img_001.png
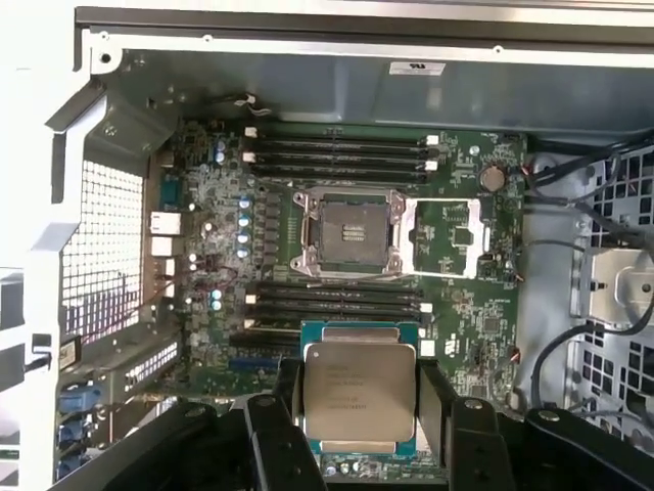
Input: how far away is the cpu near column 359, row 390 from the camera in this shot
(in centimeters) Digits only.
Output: 15.4
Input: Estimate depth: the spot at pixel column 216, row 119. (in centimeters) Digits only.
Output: 33.9
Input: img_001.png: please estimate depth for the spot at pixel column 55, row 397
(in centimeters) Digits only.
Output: 19.7
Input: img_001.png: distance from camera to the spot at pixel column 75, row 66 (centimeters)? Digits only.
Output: 19.3
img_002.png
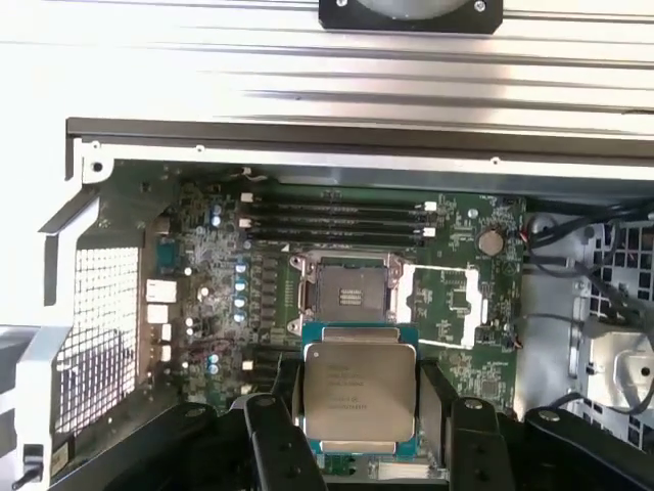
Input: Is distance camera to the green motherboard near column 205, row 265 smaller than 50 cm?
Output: Yes
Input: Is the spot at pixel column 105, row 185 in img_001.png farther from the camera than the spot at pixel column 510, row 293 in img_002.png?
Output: No
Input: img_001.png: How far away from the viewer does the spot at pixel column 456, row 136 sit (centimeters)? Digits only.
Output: 33.9
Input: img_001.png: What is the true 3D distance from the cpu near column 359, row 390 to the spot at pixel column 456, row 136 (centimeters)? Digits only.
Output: 25.6
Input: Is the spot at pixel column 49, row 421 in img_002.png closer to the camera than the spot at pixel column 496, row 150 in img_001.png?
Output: Yes
